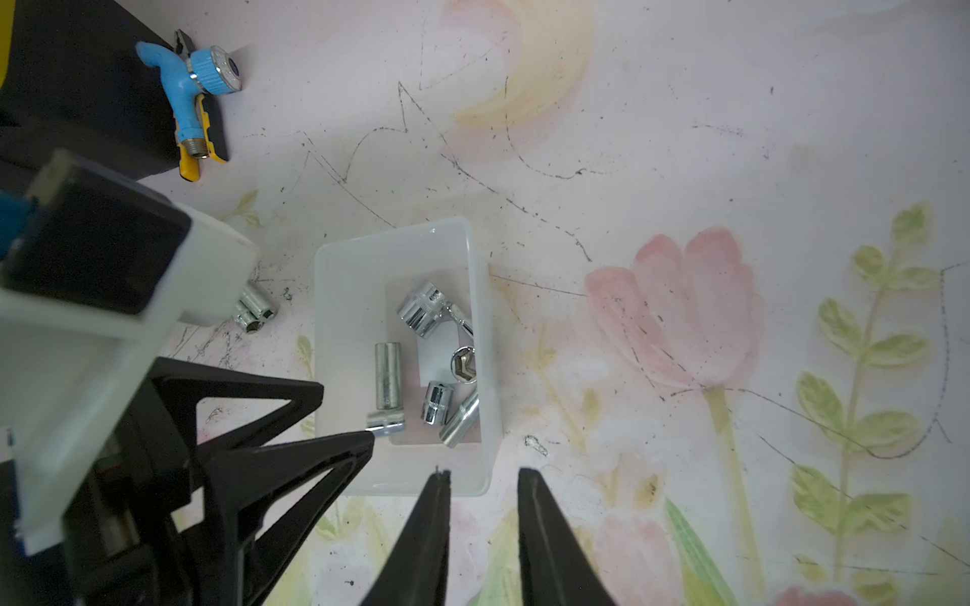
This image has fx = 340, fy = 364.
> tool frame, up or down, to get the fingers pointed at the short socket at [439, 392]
Down.
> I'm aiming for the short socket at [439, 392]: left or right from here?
Left.
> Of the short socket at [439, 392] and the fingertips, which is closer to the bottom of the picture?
The fingertips.
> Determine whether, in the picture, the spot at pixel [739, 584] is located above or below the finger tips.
Below.
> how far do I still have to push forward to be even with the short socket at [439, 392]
129 millimeters.
